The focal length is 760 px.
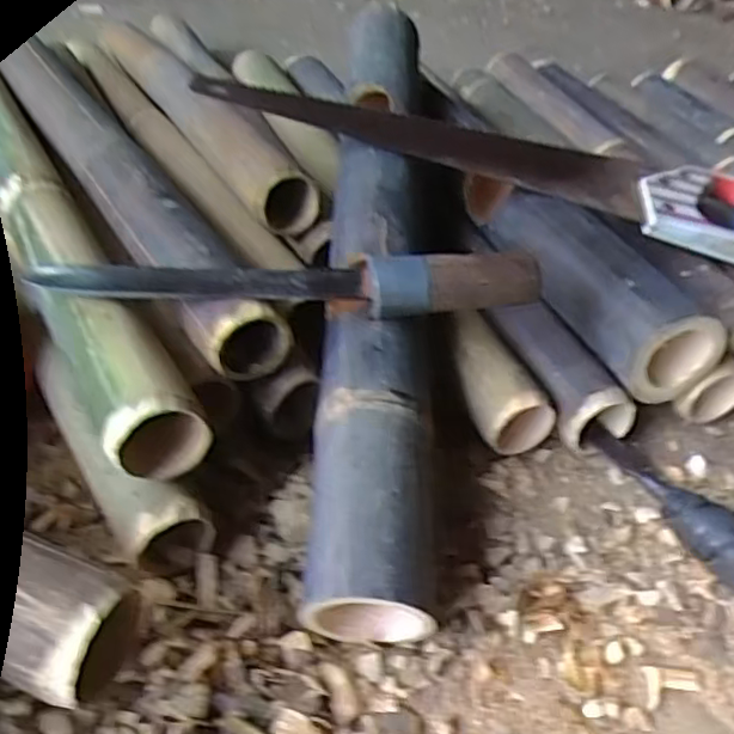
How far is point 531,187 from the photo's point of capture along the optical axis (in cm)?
61.5

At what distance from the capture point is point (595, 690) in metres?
0.42

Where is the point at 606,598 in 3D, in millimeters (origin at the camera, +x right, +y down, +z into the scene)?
(146, 141, 463)

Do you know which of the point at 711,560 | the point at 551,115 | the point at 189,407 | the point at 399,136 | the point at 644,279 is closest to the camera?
the point at 189,407

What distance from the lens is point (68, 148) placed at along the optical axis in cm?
66.8

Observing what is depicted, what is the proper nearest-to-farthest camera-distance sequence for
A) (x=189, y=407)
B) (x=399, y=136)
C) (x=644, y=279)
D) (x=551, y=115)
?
(x=189, y=407) < (x=644, y=279) < (x=399, y=136) < (x=551, y=115)

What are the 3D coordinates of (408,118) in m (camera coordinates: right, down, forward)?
(0.036, -0.214, 0.654)

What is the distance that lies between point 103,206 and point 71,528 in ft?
0.85

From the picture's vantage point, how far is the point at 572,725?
1.346 ft

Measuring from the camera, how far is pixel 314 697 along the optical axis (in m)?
0.40

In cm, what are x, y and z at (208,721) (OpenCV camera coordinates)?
(-8.1, 18.1, 38.7)

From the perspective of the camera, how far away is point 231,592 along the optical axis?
0.45m

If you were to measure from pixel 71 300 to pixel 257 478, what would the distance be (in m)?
0.17

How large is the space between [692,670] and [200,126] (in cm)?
62.4

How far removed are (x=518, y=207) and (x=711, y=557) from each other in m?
0.30

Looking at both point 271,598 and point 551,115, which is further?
point 551,115

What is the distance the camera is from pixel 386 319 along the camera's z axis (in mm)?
493

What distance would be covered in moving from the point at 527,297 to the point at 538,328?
8.8 centimetres

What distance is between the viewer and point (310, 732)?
1.280ft

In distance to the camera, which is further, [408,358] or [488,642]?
[408,358]

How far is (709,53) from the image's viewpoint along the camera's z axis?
4.148 ft

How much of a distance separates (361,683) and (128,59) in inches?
33.29

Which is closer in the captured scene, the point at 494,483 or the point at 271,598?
the point at 271,598
